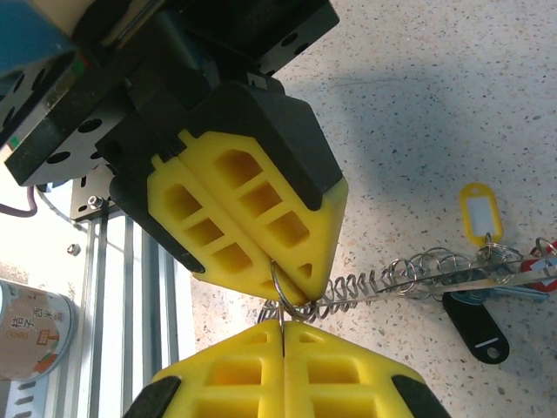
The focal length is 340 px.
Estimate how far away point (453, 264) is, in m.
0.227
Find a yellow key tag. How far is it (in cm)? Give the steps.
Position in the image: (479, 204)
Edges: (463, 218), (497, 209)
Apparent size = √((497 − 463)² + (218 − 209)²) = 35 px
Real size ≈ 2.3 cm
Depth = focal length × real size ÷ apparent size = 340 × 2.3 ÷ 35 = 22.3 cm
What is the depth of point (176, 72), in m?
0.081
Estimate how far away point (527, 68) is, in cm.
27.5
